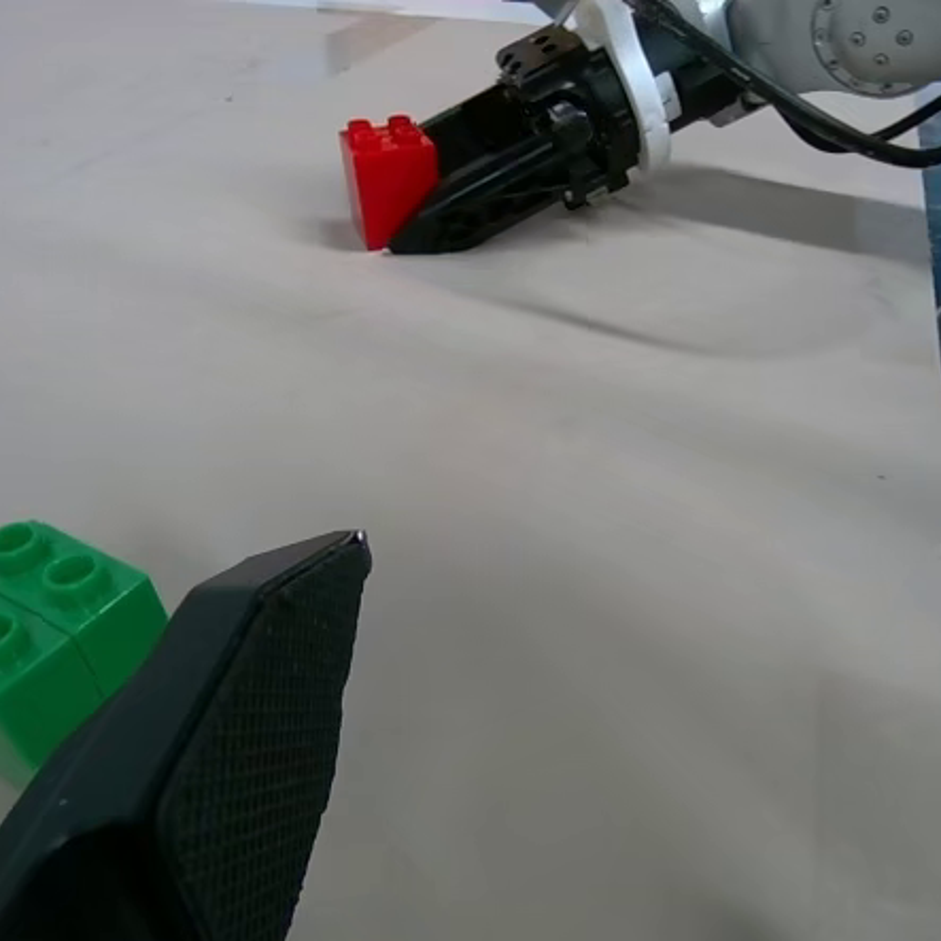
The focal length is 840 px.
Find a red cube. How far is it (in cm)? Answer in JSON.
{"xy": [385, 179], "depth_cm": 29.7}
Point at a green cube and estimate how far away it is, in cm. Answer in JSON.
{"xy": [13, 640], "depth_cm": 13.2}
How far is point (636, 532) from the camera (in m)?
0.216
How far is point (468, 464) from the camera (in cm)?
23.4
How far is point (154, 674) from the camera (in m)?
0.066
